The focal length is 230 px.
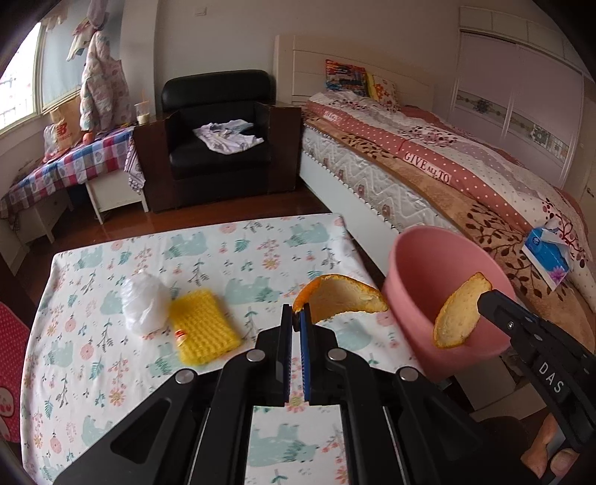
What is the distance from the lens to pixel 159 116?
101.9 cm

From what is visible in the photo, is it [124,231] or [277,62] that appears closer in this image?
[124,231]

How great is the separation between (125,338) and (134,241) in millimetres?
157

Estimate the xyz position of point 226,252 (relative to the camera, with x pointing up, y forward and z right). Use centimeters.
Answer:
(0.2, 29.9, -9.4)

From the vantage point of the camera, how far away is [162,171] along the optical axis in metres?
1.018

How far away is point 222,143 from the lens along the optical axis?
1.055 m

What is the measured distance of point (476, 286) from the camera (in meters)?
0.141

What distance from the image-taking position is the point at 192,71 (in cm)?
118.0

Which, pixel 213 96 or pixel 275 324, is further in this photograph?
pixel 213 96

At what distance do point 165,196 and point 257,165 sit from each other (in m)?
0.552

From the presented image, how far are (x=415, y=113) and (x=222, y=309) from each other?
201.7 centimetres

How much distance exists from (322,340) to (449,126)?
216.7 centimetres

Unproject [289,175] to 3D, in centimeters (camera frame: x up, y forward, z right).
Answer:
(46.8, 132.7, -4.5)

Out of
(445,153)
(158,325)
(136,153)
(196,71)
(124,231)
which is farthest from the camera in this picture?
(196,71)

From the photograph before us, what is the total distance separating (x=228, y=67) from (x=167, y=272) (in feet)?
5.860

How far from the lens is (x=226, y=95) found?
50.05 inches

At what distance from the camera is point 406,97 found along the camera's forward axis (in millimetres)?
1704

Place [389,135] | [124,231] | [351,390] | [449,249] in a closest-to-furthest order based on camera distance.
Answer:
1. [351,390]
2. [449,249]
3. [389,135]
4. [124,231]

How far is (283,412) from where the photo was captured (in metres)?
0.162

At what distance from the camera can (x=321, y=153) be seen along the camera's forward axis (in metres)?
1.072

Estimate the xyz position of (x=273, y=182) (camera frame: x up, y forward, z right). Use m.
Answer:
(0.420, 1.315, -0.139)

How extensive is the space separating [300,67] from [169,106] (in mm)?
1004

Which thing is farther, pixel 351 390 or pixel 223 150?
pixel 223 150
